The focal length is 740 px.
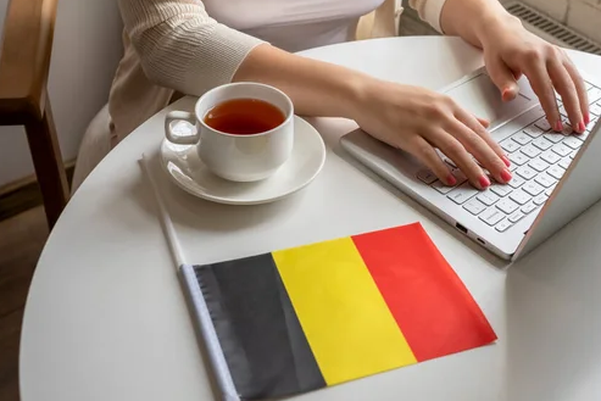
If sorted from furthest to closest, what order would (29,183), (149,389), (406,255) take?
(29,183) > (406,255) > (149,389)

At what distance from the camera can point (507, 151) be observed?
85cm

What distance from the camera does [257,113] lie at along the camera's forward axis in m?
0.80

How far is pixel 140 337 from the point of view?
0.64 metres

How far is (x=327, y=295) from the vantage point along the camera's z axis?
68 centimetres

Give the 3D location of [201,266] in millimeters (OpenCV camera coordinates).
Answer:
(-94, 62, 699)

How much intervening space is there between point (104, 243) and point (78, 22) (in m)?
1.04

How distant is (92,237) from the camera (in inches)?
28.7

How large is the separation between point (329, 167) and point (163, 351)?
30 cm

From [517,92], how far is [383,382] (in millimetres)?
468

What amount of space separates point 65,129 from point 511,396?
4.58ft

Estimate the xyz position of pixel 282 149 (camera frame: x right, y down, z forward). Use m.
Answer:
(-0.02, -0.05, 0.76)

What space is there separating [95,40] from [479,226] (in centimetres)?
121

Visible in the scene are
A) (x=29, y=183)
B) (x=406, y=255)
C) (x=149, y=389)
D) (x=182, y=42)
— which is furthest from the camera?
(x=29, y=183)

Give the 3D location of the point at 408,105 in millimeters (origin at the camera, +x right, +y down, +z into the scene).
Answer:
(124, -108, 840)

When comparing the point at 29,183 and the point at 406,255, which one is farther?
the point at 29,183

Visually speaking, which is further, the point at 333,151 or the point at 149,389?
the point at 333,151

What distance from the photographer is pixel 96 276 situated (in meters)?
0.69

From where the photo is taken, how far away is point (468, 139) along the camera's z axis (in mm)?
807

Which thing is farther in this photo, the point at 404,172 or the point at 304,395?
the point at 404,172

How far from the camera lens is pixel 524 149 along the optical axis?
0.85 m

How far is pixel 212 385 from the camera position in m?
0.60

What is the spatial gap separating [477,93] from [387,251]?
313mm
